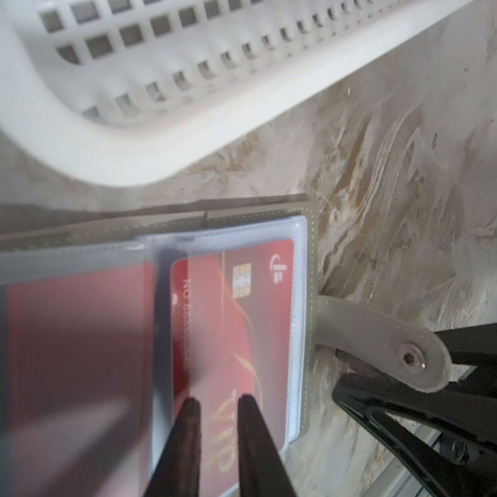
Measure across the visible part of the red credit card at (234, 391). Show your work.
Physical size: about 8.2 cm
Edge pixels: (231, 250), (236, 483)
Size in the image = sqrt((236 - 231)^2 + (483 - 250)^2) = 233 px
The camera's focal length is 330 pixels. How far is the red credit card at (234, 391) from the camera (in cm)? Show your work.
Depth = focal length * physical size / size in the image = 330 * 8.2 / 233 = 11.6 cm
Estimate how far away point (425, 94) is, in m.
0.191
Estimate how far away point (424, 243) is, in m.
0.217
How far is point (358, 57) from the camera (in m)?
0.084
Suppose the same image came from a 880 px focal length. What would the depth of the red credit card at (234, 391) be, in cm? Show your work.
Depth = focal length * physical size / size in the image = 880 * 8.2 / 233 = 31.0 cm
